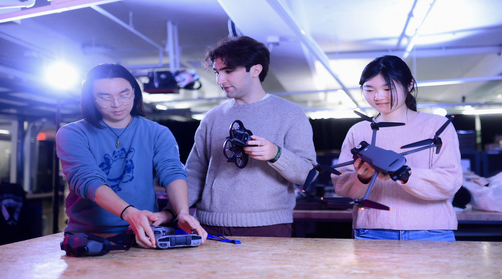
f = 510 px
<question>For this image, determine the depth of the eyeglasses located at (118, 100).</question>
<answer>1.867 m</answer>
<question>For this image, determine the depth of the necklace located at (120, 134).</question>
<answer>1.907 m</answer>
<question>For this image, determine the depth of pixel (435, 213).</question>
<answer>1.796 m</answer>
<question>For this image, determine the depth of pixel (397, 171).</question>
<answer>1.485 m</answer>
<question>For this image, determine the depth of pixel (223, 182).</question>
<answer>1.988 m</answer>
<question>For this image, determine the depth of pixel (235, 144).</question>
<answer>1.813 m</answer>
